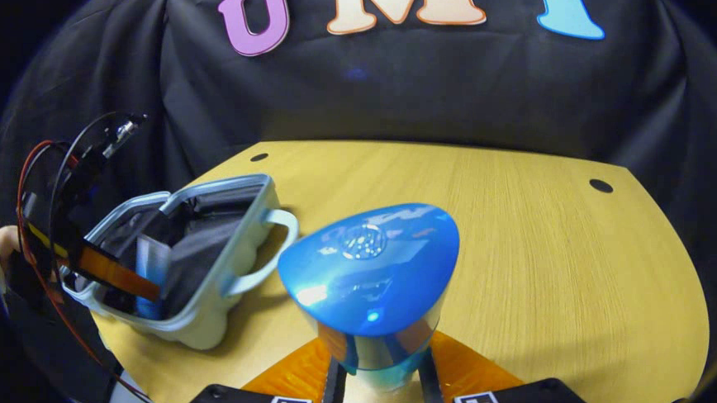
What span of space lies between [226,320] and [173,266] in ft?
0.542

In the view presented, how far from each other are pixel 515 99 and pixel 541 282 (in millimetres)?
493

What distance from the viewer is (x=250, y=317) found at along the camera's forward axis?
0.876 ft

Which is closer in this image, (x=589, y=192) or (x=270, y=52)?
(x=589, y=192)

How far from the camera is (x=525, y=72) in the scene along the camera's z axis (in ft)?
1.517

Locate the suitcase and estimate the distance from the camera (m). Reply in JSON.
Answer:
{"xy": [214, 315], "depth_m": 0.225}

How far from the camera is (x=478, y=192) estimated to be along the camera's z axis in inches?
17.46

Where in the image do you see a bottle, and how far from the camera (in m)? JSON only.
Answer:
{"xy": [377, 298], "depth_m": 0.057}

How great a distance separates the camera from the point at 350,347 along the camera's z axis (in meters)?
0.061

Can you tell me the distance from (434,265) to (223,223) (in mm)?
441

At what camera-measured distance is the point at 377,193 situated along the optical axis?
481 mm

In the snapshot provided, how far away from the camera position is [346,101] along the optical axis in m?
0.675

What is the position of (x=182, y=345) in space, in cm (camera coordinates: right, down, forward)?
(-22.7, 19.5, 22.9)

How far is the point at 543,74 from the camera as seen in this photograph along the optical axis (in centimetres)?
44.5

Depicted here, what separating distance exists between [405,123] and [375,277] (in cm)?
65.7

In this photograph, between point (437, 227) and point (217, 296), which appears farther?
point (217, 296)

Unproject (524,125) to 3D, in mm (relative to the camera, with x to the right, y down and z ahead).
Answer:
(400, -222, 540)

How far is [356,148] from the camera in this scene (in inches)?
27.72

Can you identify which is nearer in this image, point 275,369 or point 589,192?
point 275,369

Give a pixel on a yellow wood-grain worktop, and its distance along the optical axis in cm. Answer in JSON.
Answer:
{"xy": [553, 258], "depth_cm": 27.8}

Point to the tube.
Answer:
[150,275]
